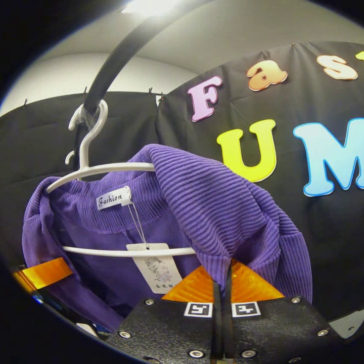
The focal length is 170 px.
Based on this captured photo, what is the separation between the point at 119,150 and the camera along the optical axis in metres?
1.188

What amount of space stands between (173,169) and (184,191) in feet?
0.065

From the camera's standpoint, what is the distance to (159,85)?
1.943m

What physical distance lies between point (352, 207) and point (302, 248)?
0.580 meters

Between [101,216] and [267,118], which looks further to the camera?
[267,118]

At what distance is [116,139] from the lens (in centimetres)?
120.6

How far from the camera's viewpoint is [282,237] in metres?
0.117

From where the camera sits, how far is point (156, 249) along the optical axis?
0.154 meters

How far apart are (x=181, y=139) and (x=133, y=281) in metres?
1.224

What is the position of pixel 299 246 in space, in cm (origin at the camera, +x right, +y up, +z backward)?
(10.5, -7.0, -11.0)

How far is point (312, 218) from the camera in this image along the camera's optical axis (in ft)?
1.590

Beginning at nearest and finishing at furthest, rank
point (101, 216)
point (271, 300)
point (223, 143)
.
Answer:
point (271, 300) < point (101, 216) < point (223, 143)

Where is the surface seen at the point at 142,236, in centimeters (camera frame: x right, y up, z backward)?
(-4.6, -6.5, -16.4)

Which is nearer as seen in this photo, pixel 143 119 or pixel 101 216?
pixel 101 216

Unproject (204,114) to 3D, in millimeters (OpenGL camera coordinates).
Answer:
(139, 550, -1074)

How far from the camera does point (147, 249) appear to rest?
0.517 feet

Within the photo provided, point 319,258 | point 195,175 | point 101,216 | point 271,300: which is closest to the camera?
point 271,300

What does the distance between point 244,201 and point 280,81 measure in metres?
0.942

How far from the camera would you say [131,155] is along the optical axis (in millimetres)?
1223

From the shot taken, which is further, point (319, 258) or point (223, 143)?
point (223, 143)

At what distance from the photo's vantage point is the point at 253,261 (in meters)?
0.117

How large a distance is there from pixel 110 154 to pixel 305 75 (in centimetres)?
140.0

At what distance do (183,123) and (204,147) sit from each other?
37.5cm
